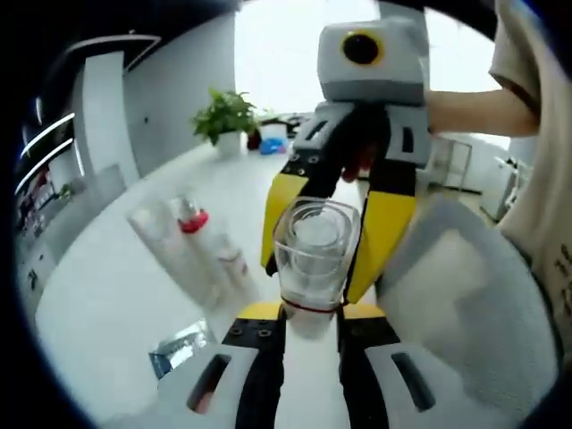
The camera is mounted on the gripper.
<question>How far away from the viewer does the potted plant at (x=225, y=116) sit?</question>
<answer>0.747 m.</answer>
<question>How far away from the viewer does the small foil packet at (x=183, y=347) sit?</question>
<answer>0.174 m.</answer>
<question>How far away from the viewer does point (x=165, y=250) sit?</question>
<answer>0.153 m.</answer>
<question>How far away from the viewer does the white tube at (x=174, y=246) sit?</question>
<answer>0.167 m.</answer>
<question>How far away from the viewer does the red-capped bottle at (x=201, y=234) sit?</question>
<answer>0.199 m.</answer>
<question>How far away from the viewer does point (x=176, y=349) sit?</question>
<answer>0.168 m.</answer>
